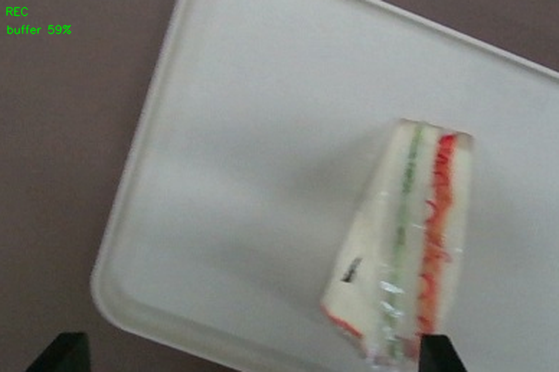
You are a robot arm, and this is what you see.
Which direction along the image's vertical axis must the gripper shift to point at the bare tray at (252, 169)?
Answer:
Up in the wrist-cam view.
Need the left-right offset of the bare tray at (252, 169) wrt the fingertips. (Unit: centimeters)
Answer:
Just about 1.8cm left.
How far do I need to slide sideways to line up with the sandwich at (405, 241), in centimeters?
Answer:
Maybe 7.2cm right.
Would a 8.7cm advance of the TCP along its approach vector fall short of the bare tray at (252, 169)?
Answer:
Yes
